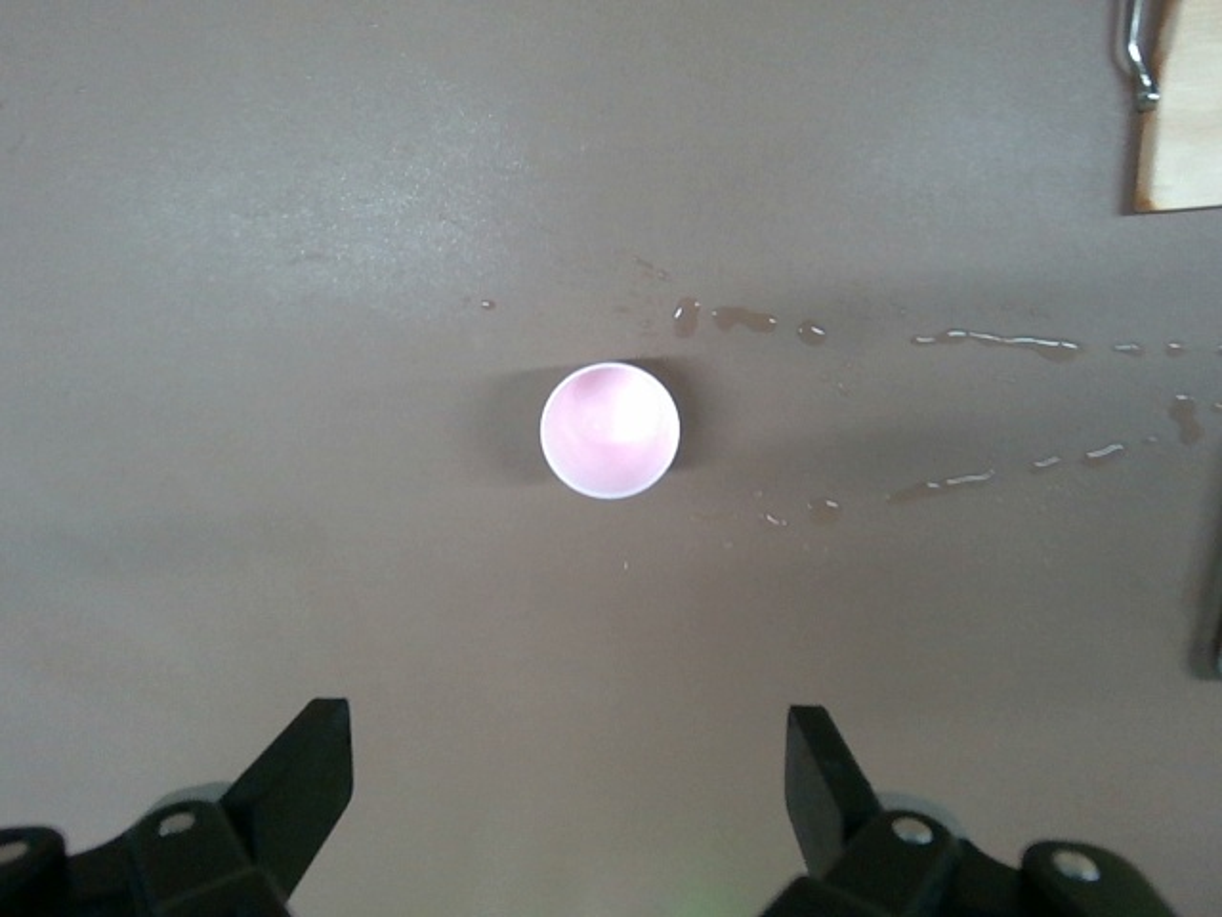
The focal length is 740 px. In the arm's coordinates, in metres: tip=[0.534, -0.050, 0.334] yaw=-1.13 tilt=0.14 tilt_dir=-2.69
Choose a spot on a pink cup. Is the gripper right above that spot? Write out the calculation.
Pink cup: pixel (608, 428)
Spot straight below the gripper: (600, 446)
Gap right in the picture ≈ 0.006 m
Gap up in the picture ≈ 0.010 m
Picture right, in the arm's axes = (cos(yaw), sin(yaw)) = (cos(-1.13), sin(-1.13)) = (0.427, -0.904)
Picture up, in the arm's axes = (-sin(yaw), cos(yaw)) = (0.904, 0.427)
Move = gap right × picture right + gap up × picture up = 0.006 × (0.427, -0.904) + 0.010 × (0.904, 0.427) = (0.012, -0.001) m
Target = tip + move = (0.534, -0.050) + (0.012, -0.001) = (0.546, -0.051) m
Length of the move = √(0.012² + (-0.001)²) = 0.012 m
Lined up (within 0.02 m)? 0.012 < 0.02, so yes
